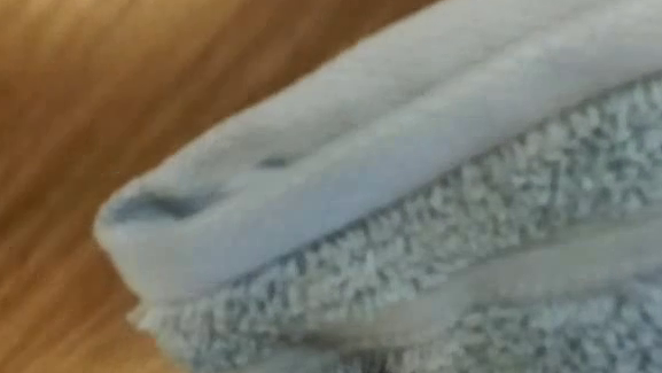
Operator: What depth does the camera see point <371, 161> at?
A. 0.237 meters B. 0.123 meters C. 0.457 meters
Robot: B. 0.123 meters
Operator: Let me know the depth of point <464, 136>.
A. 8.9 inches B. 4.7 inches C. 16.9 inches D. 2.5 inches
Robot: B. 4.7 inches
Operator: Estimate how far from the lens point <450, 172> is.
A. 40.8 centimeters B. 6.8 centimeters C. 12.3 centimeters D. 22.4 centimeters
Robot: C. 12.3 centimeters
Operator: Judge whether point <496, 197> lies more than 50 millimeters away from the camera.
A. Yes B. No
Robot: A. Yes
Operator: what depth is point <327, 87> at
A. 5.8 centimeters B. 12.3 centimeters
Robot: B. 12.3 centimeters
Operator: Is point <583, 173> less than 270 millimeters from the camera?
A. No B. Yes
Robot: B. Yes
